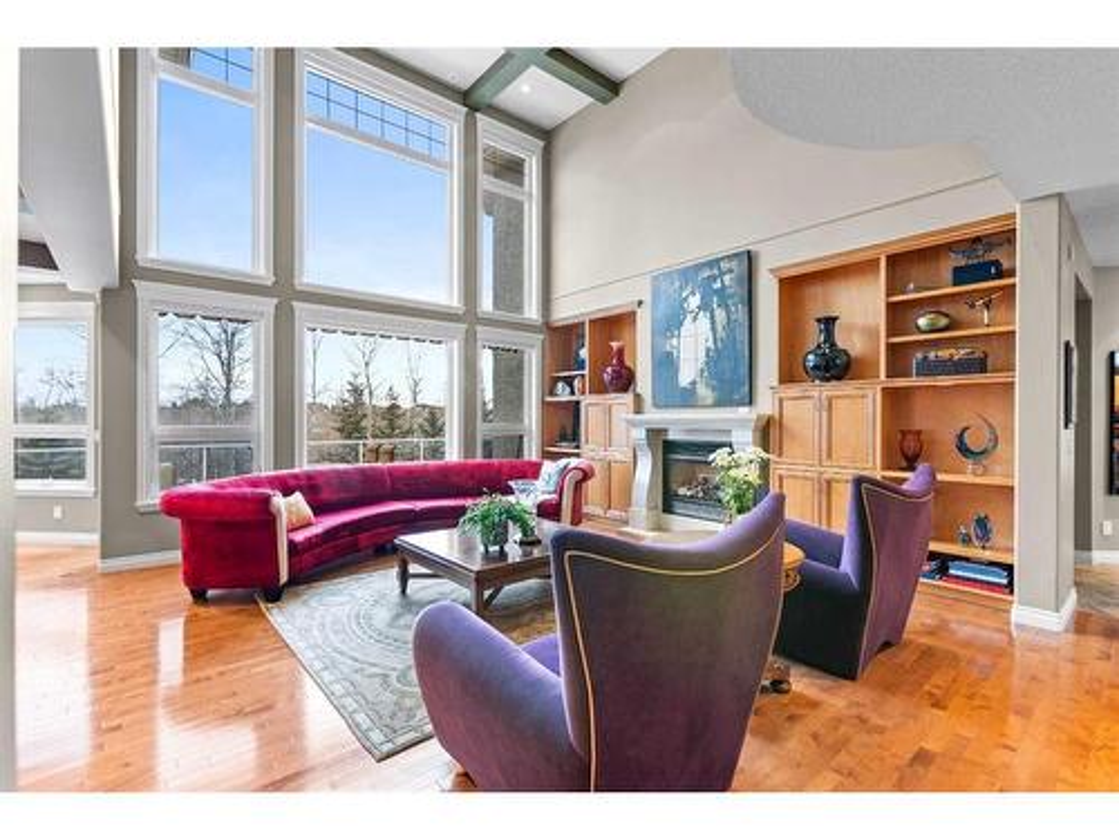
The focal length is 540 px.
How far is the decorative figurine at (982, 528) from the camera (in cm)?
368.4
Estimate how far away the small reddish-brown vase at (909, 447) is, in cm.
393.0
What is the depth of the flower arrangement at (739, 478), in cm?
255.7
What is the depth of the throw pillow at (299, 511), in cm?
399.6
